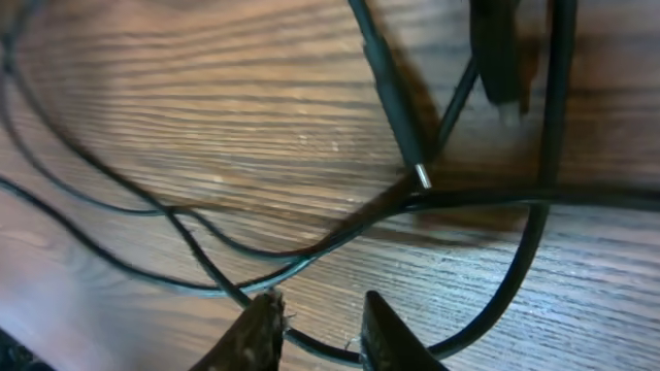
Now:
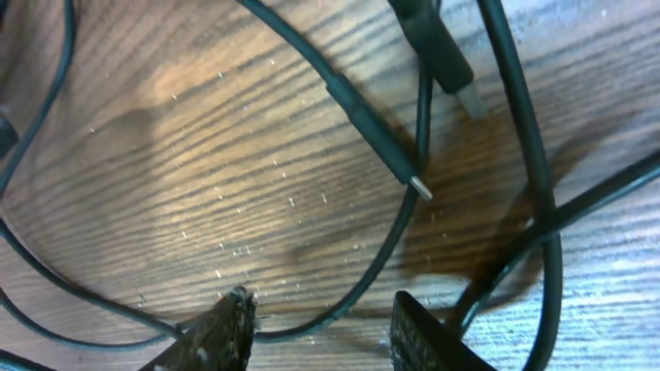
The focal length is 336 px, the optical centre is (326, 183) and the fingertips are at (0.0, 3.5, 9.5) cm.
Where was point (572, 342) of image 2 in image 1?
[504, 336]
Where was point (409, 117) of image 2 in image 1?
[443, 101]
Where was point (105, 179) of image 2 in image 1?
[122, 52]
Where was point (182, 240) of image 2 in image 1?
[188, 137]
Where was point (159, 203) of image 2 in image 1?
[172, 95]
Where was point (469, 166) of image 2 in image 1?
[483, 167]
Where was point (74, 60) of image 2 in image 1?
out of view
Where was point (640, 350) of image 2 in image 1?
[556, 359]
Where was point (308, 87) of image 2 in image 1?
[353, 32]
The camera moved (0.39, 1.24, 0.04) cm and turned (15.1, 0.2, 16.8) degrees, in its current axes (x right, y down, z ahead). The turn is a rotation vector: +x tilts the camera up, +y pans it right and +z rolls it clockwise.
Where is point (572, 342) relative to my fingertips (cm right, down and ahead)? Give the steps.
Match in image 1: (504, 336)
Lens distortion: small
Corrected for the turn = (504, 336) rotated by (-15.1, -0.2, -16.8) degrees = (585, 386)
Disparity in y = 386 - 342 = 44 px
Pixels from centre = 386 - 183 = 203 px
Depth = (focal length * move down - pixels from centre * move ahead) / disparity = (336 * 1.24 - 203 * 0.04) / 44 = (416.64 - 8.12) / 44 = 408.52 / 44 = 9.3 cm
Right of the camera = (x - centre x) * depth / focal length = (572 - 326) * 9.3 / 336 = 6.8 cm
Down from the camera = (y - centre y) * depth / focal length = (342 - 183) * 9.3 / 336 = 4.4 cm
Offset = (right, down, depth) - fingertips = (6.8, 4.4, 9.3) - (0.0, 3.5, 9.5) = (6.8, 0.9, -0.2) cm
If I closed now, would that point be between the fingertips? no
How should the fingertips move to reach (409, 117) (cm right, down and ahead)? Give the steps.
Match in image 1: (443, 101)
Lens distortion: small
Corrected for the turn = (443, 101) rotated by (-15.1, -0.2, -16.8) degrees = (422, 161)
Disparity in y = 161 - 117 = 44 px
Pixels from centre = 161 - 183 = -22 px
Depth = (focal length * move down - pixels from centre * move ahead) / disparity = (336 * 1.24 - (-22) * 0.04) / 44 = (416.64 - (-0.88)) / 44 = 417.52 / 44 = 9.5 cm
Right of the camera = (x - centre x) * depth / focal length = (409 - 326) * 9.5 / 336 = 2.3 cm
Down from the camera = (y - centre y) * depth / focal length = (117 - 183) * 9.5 / 336 = -1.9 cm
Offset = (right, down, depth) - fingertips = (2.3, -1.9, 9.5) - (0.0, 3.5, 9.5) = (2.3, -5.4, 0.0) cm
If I closed now, would that point be between the fingertips? no
